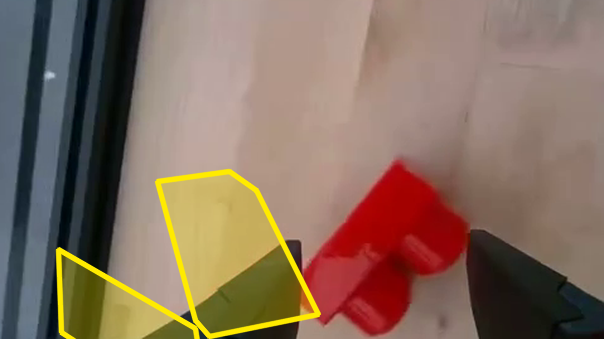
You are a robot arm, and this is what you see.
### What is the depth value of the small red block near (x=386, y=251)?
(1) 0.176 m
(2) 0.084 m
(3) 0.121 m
(3)

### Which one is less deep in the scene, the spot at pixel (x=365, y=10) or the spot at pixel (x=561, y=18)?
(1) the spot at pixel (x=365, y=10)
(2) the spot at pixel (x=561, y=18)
(2)

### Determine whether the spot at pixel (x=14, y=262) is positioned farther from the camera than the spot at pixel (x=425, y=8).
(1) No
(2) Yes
(2)

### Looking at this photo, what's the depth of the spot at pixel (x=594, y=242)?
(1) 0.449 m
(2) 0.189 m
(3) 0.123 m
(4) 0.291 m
(3)

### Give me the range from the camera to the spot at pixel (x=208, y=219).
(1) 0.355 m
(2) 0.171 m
(2)

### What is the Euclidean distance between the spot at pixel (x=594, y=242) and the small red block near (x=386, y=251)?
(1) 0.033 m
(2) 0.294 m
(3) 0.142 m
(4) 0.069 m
(4)

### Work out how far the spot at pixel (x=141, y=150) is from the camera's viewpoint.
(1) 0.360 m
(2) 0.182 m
(2)

